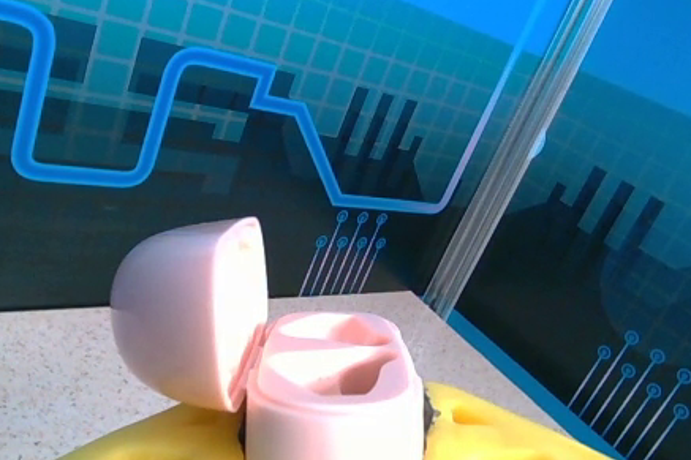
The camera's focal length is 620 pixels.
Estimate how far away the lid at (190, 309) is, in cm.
7.3
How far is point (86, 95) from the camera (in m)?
0.547
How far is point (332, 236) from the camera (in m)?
0.817
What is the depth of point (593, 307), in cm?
83.1
